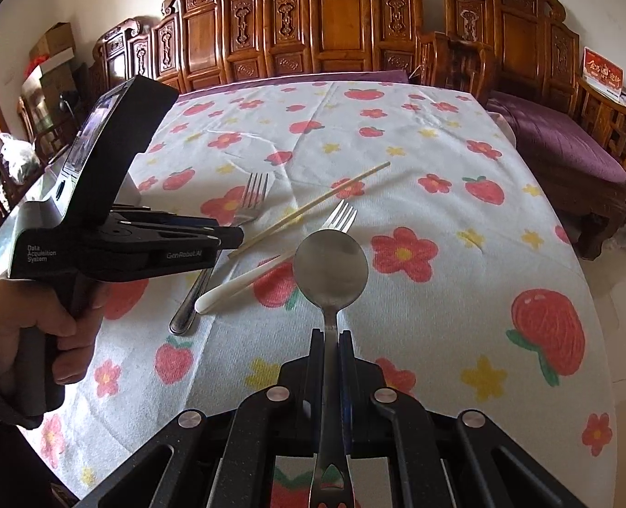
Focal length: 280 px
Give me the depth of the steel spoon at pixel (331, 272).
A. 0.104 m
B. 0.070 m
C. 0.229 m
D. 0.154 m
D
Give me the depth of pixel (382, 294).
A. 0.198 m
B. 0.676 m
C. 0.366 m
A
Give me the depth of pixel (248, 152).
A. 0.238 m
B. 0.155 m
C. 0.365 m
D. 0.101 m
C
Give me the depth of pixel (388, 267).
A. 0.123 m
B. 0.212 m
B
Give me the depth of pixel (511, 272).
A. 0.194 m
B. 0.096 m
A
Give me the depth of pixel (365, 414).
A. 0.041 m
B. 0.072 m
B
